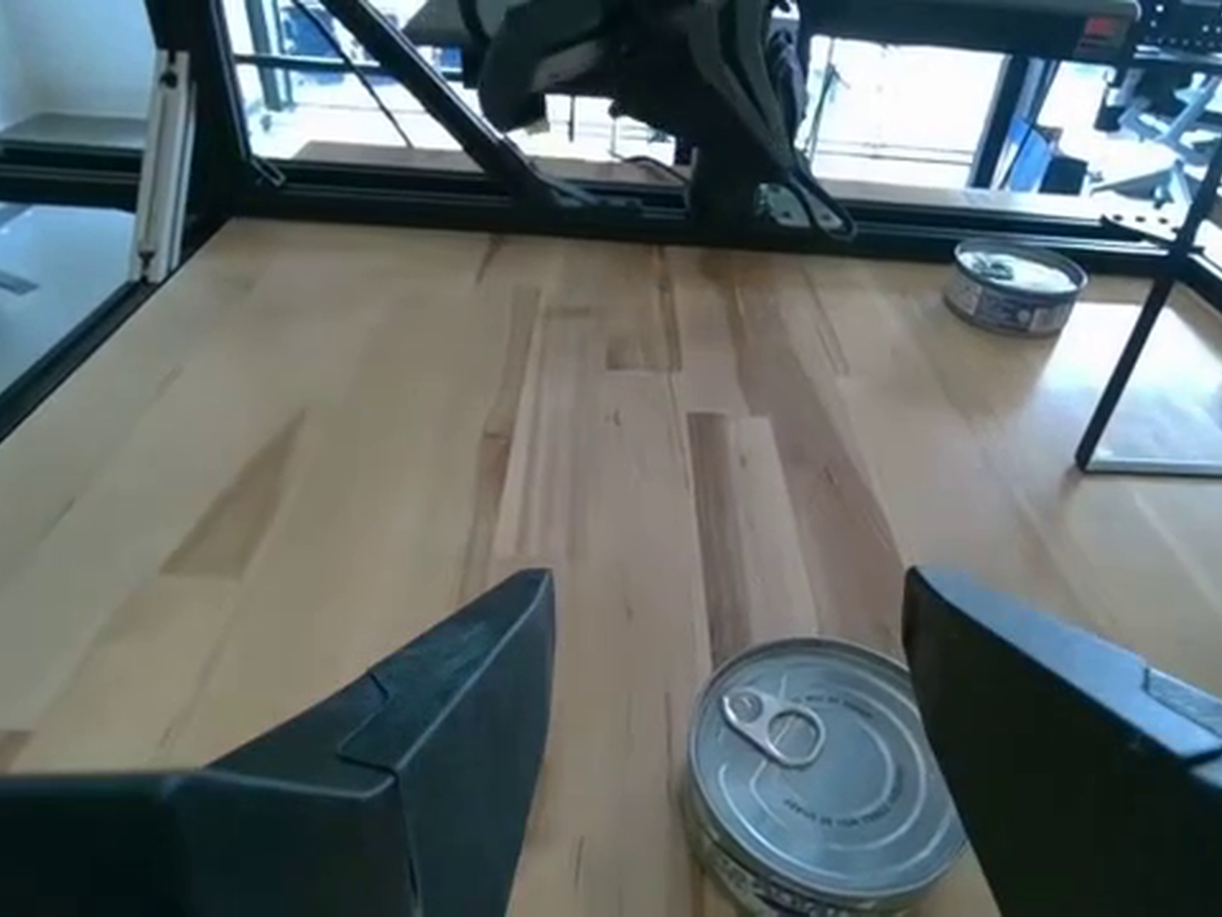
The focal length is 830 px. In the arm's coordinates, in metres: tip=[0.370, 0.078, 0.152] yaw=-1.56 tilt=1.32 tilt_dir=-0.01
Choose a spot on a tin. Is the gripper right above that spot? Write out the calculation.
Tin: pixel (823, 762)
Spot straight below the gripper: below the image
Offset right in the image ≈ 0.046 m
Offset up in the image ≈ 0.069 m
Image right, in the arm's axes = (cos(yaw), sin(yaw)) = (cos(-1.56), sin(-1.56)) = (0.011, -1.000)
Image up, in the arm's axes = (-sin(yaw), cos(yaw)) = (1.000, 0.011)
Move = offset right × image right + offset up × image up = 0.046 × (0.011, -1.000) + 0.069 × (1.000, 0.011) = (0.070, -0.045) m
Target = tip + move = (0.370, 0.078) + (0.070, -0.045) = (0.440, 0.033) m
Length of the move = √(0.070² + (-0.045)²) = 0.083 m
Lined up (within 0.02 m)? 0.083 ≥ 0.02, so no
